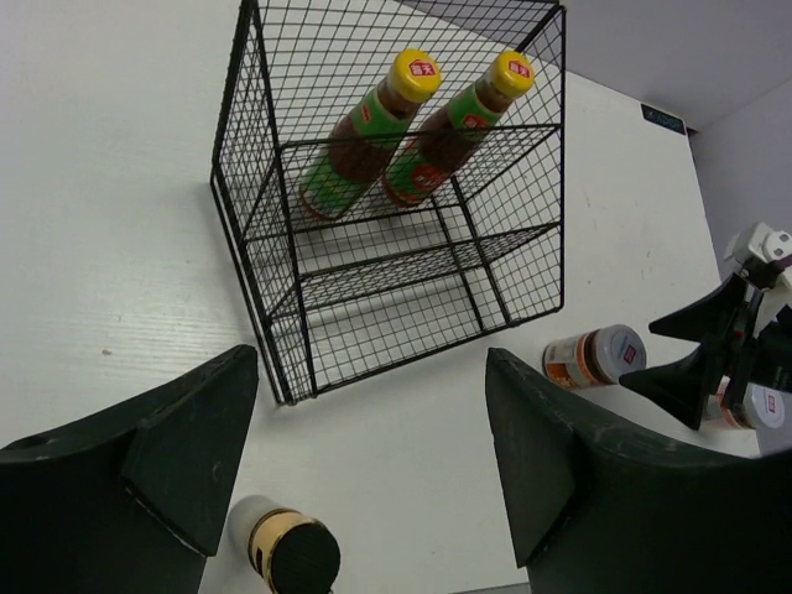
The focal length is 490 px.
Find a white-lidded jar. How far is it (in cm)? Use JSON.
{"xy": [589, 359], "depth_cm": 51.0}
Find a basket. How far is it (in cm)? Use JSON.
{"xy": [369, 291], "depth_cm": 49.5}
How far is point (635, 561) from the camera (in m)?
0.06
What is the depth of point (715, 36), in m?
0.70
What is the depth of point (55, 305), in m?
0.38
